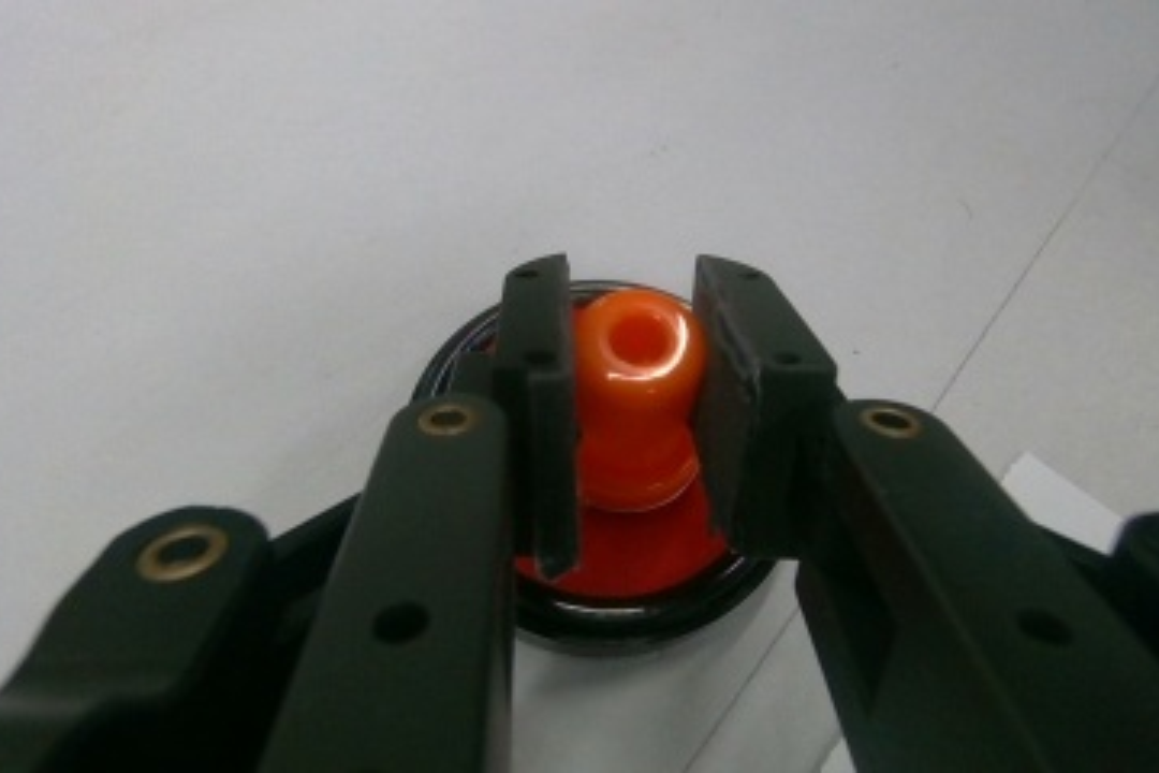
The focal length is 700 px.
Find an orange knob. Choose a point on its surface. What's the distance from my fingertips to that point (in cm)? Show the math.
Where the fingertips would meet: at (613, 356), depth ≈ 10.8 cm
Orange knob: at (635, 333), depth ≈ 10.1 cm
Forward = object depth - fingertip depth = 10.1 - 10.8 = -0.7 cm
Right of the fingertips ≈ 0.3 cm
Down from the fingertips ≈ -0.3 cm
Distance = √(forward² + right² + down²) = √((-0.7)² + 0.3² + (-0.3)²) = 0.8 cm
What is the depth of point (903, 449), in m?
0.07
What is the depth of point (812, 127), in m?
0.18
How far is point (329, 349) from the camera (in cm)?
14.0
